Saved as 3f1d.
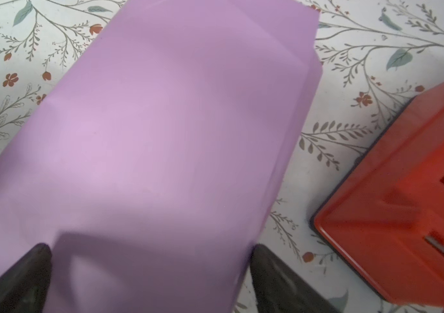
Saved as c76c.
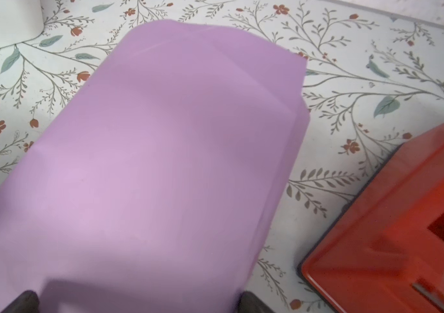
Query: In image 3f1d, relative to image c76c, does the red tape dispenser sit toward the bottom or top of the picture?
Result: top
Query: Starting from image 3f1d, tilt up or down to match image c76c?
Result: up
